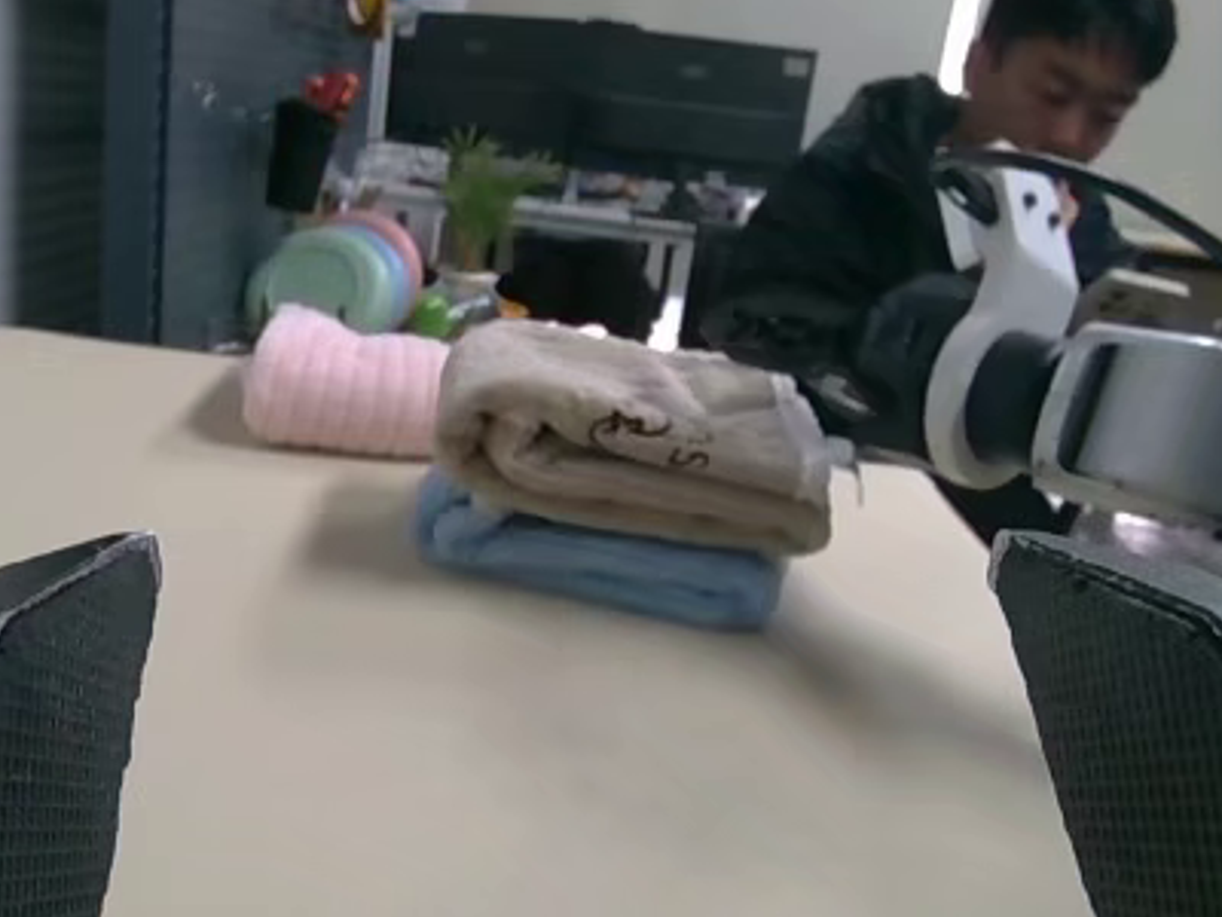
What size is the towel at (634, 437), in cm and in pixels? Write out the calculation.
True size ≈ 14.4 cm
Edge pixels: (441, 403), (829, 472)
Size in pixels = √((829 - 441)² + (472 - 403)²) = 394 px
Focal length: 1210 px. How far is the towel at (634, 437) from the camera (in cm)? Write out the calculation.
Distance = focal length × true size / size in pixels = 1210 × 14.4 / 394 = 44.2 cm
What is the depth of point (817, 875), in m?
0.298
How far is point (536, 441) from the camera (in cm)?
45.2
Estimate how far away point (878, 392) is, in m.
0.435
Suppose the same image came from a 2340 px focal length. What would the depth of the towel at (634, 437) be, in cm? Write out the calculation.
Distance = focal length × true size / size in pixels = 2340 × 14.4 / 394 = 85.5 cm
